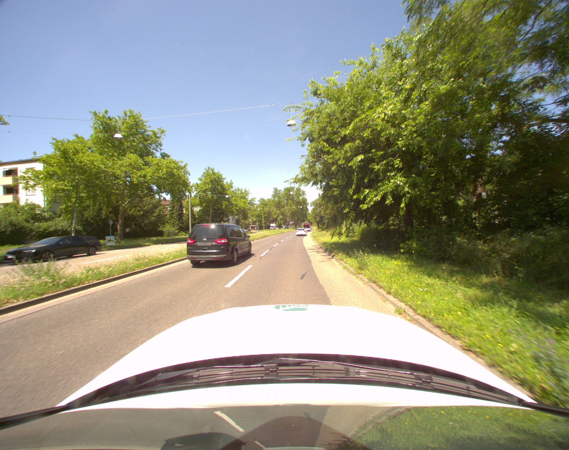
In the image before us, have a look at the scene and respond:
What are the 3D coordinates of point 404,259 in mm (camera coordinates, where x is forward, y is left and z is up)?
(7173, -3894, -1200)

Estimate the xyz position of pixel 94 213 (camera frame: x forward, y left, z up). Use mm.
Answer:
(31738, 28957, 1503)

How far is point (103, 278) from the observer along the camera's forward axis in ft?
19.9

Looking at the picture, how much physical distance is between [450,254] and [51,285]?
431 inches

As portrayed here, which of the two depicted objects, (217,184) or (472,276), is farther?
(217,184)

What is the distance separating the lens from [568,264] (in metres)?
4.05

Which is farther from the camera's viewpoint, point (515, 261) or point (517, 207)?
point (517, 207)

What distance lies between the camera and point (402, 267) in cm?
594

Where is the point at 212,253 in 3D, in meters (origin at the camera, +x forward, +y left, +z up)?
(7.33, 2.61, -1.03)

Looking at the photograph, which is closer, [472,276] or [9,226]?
[472,276]

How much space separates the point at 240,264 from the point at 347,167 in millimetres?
5649

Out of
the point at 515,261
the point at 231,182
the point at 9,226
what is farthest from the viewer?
the point at 231,182

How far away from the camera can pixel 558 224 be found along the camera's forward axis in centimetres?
617

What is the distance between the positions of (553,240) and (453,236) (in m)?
2.49

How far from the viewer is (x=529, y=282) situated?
182 inches

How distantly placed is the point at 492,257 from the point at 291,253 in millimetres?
8752

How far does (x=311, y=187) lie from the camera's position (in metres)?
13.6

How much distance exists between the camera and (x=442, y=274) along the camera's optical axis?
18.3 feet

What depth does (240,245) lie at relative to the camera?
31.9 ft

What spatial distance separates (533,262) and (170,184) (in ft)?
92.5

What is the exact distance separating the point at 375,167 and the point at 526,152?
15.1ft

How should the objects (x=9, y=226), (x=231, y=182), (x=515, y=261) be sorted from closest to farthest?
(x=515, y=261) < (x=9, y=226) < (x=231, y=182)

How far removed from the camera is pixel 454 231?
322 inches
